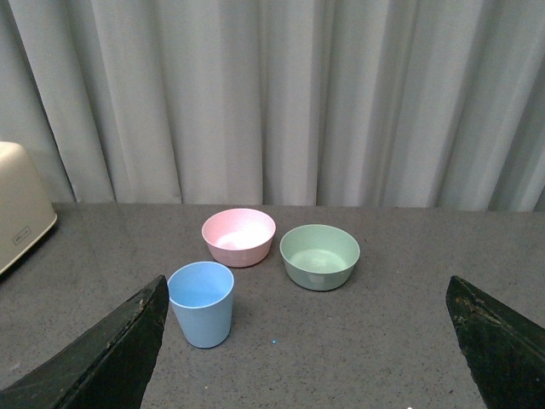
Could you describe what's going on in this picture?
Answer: Three pastel containers, a pink bowl, a green bowl and a taller blue cup, sit on a speckled grey surface in front of a pale grey curtain. Part of a cream-coloured appliance shows at the left edge, and two dark gripper fingers reach in from the lower left and right.
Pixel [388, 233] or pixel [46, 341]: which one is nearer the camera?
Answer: The closer one is pixel [46, 341].
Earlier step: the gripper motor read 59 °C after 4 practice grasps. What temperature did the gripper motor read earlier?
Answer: 59 °C
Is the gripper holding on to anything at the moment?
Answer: No, nothing
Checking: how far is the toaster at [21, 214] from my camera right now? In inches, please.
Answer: That's 21.8 inches.
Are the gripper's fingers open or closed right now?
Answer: Open
